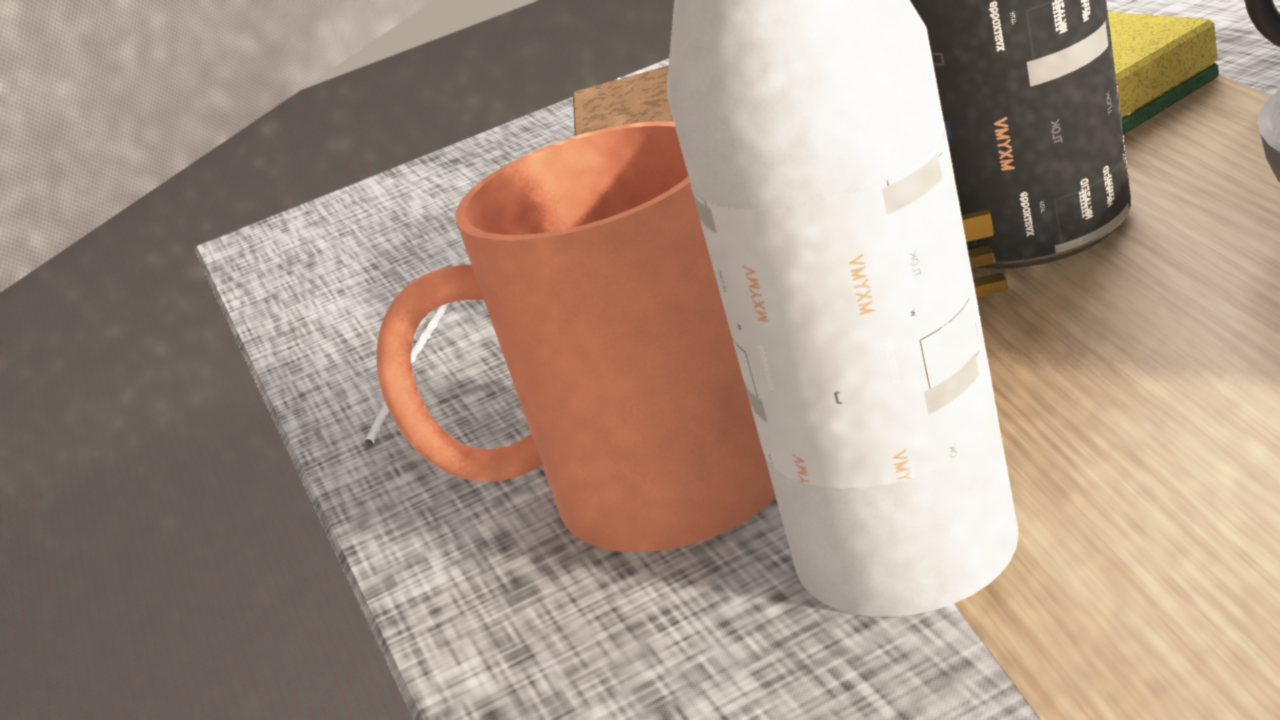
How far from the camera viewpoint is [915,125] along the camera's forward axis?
322 millimetres

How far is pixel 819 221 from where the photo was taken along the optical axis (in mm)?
322

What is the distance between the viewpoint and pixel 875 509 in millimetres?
358

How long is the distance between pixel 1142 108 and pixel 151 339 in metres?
2.93

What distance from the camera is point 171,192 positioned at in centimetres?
420.9

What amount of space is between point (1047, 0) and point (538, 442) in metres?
0.21

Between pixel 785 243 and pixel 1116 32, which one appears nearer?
pixel 785 243

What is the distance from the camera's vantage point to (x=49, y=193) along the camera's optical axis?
3965 millimetres

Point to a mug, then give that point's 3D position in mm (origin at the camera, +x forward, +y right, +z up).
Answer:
[597, 343], at (395, -11, 4)

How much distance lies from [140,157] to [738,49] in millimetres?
4229

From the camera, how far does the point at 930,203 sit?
1.082 ft

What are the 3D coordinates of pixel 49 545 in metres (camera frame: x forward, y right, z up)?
(2.515, -1.004, -0.315)

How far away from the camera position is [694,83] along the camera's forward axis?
1.054 ft

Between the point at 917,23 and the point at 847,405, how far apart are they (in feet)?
0.29

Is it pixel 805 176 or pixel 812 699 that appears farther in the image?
pixel 812 699

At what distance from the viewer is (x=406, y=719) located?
1847mm

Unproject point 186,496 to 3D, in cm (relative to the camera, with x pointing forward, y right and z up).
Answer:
(253.7, -77.8, -23.4)

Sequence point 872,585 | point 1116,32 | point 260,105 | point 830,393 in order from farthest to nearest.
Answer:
point 260,105
point 1116,32
point 872,585
point 830,393
